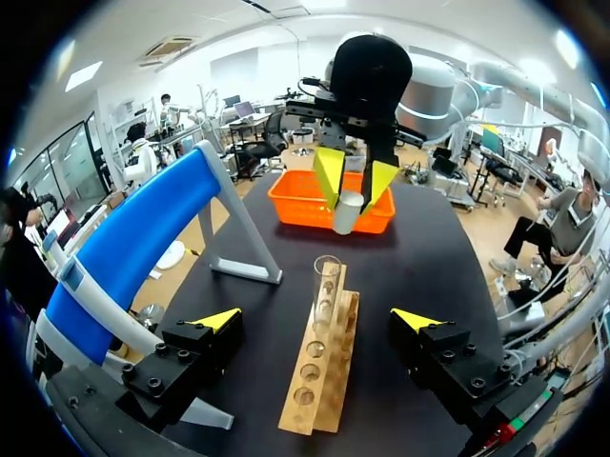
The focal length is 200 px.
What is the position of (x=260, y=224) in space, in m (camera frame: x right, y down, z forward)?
(-0.140, -0.037, 0.518)

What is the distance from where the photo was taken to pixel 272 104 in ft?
12.229

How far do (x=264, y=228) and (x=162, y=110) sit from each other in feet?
8.609

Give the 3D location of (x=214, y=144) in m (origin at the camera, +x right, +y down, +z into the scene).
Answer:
(-1.398, -1.324, 2.380)

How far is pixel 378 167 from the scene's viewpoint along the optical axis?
5.20 inches

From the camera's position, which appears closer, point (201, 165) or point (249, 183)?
point (201, 165)

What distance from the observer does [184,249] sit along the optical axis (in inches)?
59.50

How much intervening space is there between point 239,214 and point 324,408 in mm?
306

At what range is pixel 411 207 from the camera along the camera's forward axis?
564 mm

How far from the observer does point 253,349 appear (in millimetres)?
283

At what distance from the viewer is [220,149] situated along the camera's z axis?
8.026 ft

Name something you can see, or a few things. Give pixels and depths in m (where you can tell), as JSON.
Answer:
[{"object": "blue stand", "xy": [133, 248]}, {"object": "rack", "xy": [320, 381], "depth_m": 0.181}, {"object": "tube", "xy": [326, 285]}]

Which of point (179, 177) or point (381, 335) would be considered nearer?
point (179, 177)

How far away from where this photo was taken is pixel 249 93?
13.842 feet

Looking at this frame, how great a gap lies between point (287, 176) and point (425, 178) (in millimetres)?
2116

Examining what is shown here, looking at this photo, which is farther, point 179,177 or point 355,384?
point 355,384

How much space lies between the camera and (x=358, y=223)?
461mm

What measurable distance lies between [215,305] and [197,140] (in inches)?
162.40
